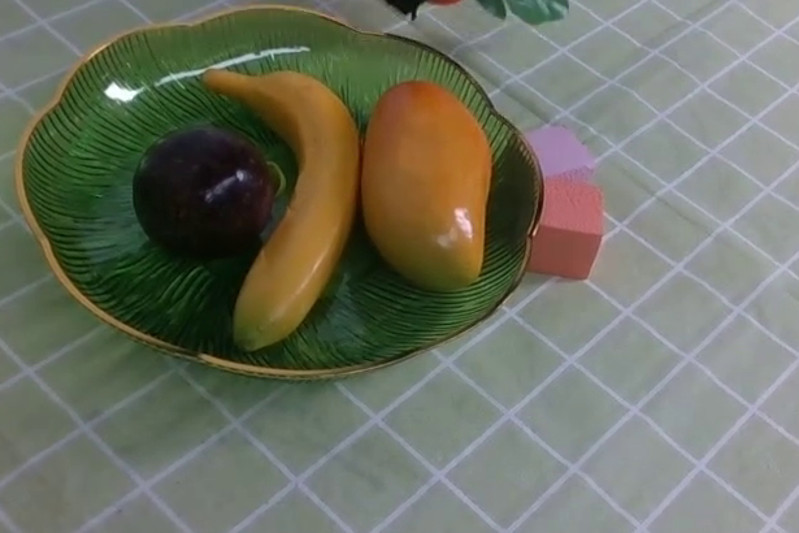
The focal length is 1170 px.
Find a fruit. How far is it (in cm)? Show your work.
Pixel: (424, 187)
Edge pixels: (362, 180), (487, 191)
Size in pixels = sqrt((487 - 362)^2 + (191 - 180)^2) = 125 px
Physical size: about 5.8 cm
Depth = focal length * physical size / size in pixels = 1170 * 5.8 / 125 = 54.3 cm
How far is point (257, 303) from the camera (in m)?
0.493
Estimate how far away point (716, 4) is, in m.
0.781
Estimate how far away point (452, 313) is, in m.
0.527
